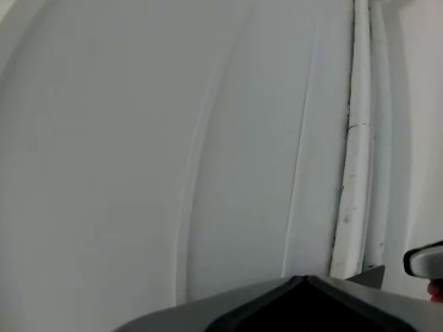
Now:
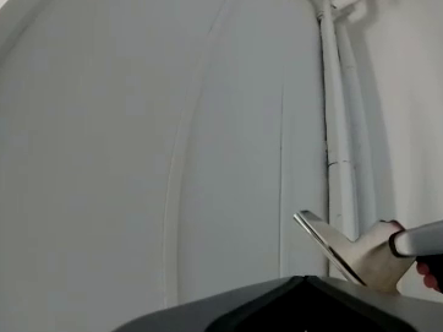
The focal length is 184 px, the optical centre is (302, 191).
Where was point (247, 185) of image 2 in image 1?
[269, 128]
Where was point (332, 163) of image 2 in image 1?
[352, 126]
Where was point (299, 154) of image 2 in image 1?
[320, 112]
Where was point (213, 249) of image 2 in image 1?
[231, 177]
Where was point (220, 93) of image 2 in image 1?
[254, 45]
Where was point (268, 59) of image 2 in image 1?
[300, 23]
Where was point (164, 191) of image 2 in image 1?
[195, 118]
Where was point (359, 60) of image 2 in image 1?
[391, 39]
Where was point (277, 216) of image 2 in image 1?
[293, 162]
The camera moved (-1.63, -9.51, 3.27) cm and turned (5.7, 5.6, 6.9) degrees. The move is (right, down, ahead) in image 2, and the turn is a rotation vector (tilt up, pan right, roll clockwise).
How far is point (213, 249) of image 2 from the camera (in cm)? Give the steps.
Same point in image 1: (231, 177)
Lens distortion: too large to triangulate
Estimated depth: about 37.2 cm
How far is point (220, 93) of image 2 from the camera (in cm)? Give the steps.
Same point in image 1: (254, 45)
Lens distortion: too large to triangulate
Estimated depth: about 42.5 cm
